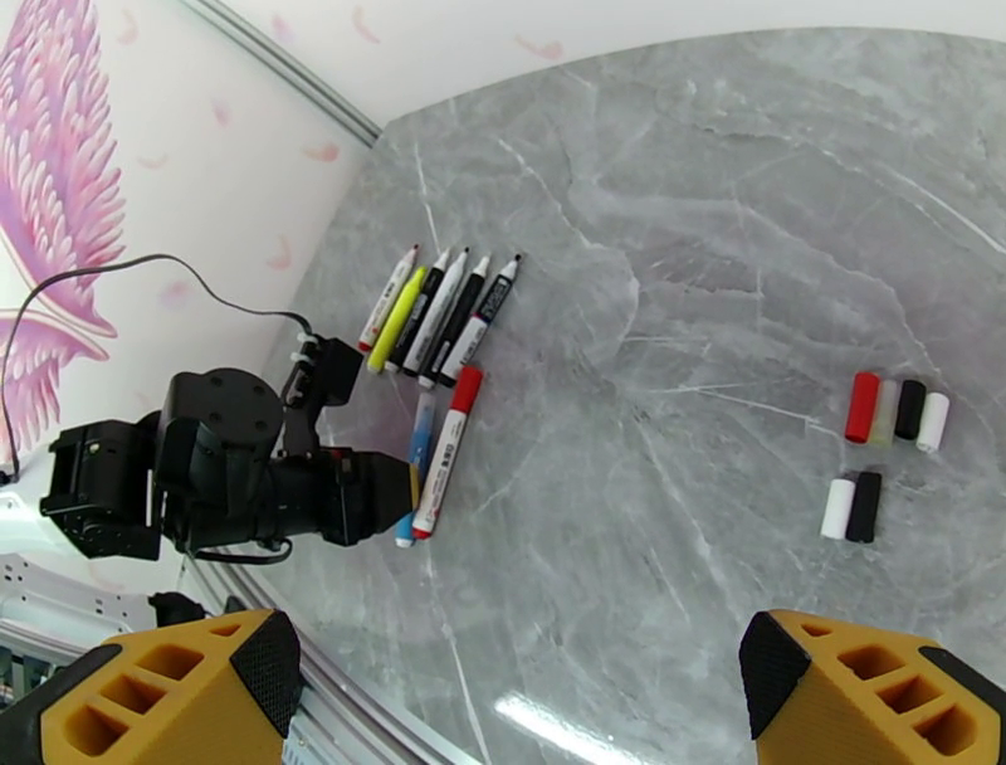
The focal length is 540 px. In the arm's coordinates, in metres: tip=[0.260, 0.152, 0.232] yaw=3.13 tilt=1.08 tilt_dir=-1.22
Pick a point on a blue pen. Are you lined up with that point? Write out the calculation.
Blue pen: at (420, 452)
Spot straight below the gripper: (744, 630)
Offset right in the picture ≈ -0.241 m
Offset up in the picture ≈ 0.160 m
Picture right, in the arm's axes = (cos(yaw), sin(yaw)) = (cos(3.13), sin(3.13)) = (-1.000, 0.012)
Picture up, in the arm's axes = (-sin(yaw), cos(yaw)) = (-0.012, -1.000)
Move = offset right × picture right + offset up × picture up = -0.241 × (-1.000, 0.012) + 0.160 × (-0.012, -1.000) = (0.239, -0.163) m
Target = tip + move = (0.260, 0.152) + (0.239, -0.163) = (0.499, -0.011) m
Distance to move = √(0.239² + (-0.163)²) = 0.289 m
Lined up (within 0.02 m)? 0.289 ≥ 0.02, so no
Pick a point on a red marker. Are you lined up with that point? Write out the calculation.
Red marker: at (469, 378)
Spot straight below the gripper: (744, 630)
Offset right in the picture ≈ -0.188 m
Offset up in the picture ≈ 0.214 m
Picture right, in the arm's axes = (cos(yaw), sin(yaw)) = (cos(3.13), sin(3.13)) = (-1.000, 0.012)
Picture up, in the arm's axes = (-sin(yaw), cos(yaw)) = (-0.012, -1.000)
Move = offset right × picture right + offset up × picture up = -0.188 × (-1.000, 0.012) + 0.214 × (-0.012, -1.000) = (0.185, -0.216) m
Target = tip + move = (0.260, 0.152) + (0.185, -0.216) = (0.445, -0.064) m
Distance to move = √(0.185² + (-0.216)²) = 0.284 m
Lined up (within 0.02 m)? 0.284 ≥ 0.02, so no
